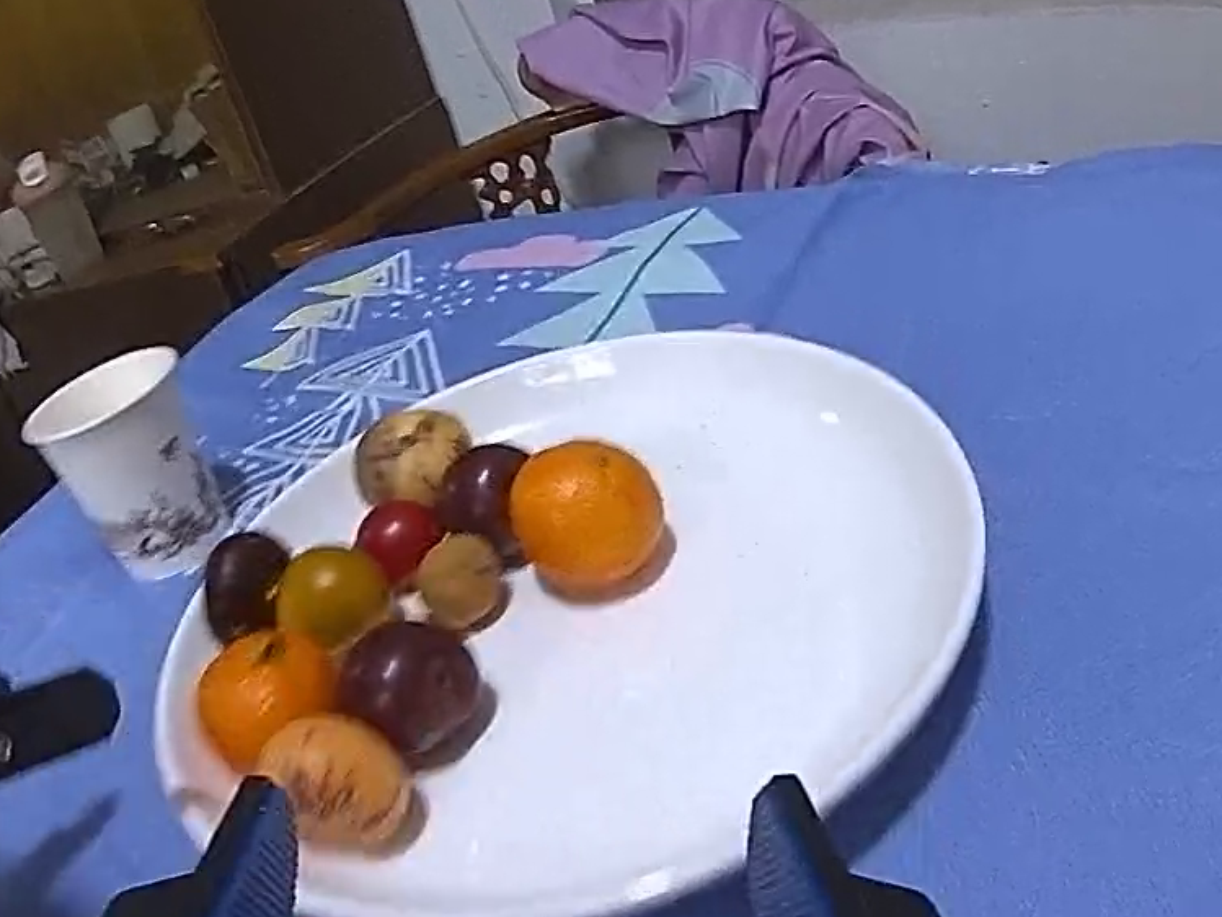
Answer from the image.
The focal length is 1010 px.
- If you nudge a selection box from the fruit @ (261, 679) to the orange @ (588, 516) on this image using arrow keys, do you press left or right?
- right
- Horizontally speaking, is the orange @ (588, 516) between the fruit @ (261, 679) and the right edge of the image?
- yes
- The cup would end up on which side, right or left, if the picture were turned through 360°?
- left
